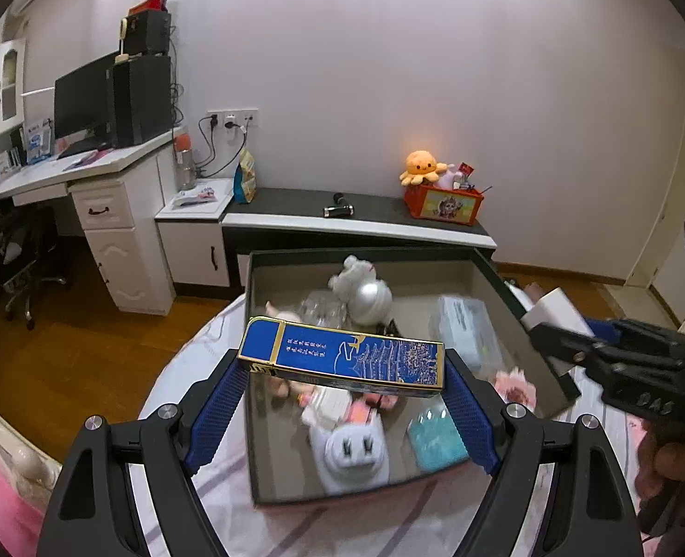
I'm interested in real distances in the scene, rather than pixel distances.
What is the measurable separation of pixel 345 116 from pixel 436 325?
1.139 m

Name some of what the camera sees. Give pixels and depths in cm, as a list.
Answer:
- open storage box (485, 261): 32.8 cm
- long blue box (341, 358): 10.1 cm

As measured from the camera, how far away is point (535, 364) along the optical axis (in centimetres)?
23.9

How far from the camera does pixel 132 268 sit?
3.063 feet

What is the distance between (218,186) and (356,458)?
128.1cm

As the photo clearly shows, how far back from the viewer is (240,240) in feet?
3.558

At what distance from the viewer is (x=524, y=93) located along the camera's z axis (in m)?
1.003

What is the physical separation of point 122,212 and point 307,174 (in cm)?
84.7

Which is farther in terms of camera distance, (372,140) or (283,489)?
(372,140)

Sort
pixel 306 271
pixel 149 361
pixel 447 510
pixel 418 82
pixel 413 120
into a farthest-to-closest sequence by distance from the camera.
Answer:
pixel 413 120 → pixel 418 82 → pixel 149 361 → pixel 306 271 → pixel 447 510

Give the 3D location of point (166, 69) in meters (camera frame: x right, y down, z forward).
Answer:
(-0.742, -0.881, 0.793)

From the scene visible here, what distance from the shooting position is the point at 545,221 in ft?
4.896

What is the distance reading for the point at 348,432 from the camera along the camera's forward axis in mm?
157

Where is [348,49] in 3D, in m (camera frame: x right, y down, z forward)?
(0.027, -0.965, 0.927)

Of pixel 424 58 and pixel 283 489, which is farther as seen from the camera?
pixel 424 58

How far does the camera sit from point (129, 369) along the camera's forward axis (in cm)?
88.1

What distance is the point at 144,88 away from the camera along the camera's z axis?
720mm

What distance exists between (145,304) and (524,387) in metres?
1.361
